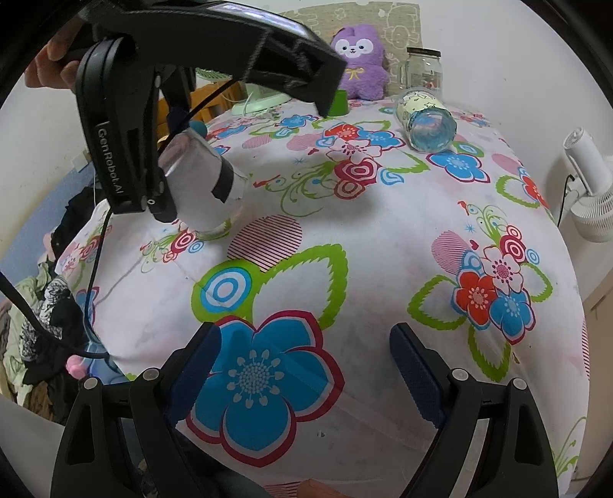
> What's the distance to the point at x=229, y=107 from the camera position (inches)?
24.7 inches
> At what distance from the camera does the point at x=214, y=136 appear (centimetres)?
41.2 centimetres
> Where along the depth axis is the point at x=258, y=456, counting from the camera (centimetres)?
8.4 centimetres
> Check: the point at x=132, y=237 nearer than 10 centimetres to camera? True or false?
False
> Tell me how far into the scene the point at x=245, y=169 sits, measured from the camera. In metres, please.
0.267 metres
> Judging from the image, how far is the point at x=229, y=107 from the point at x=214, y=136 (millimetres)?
336 millimetres
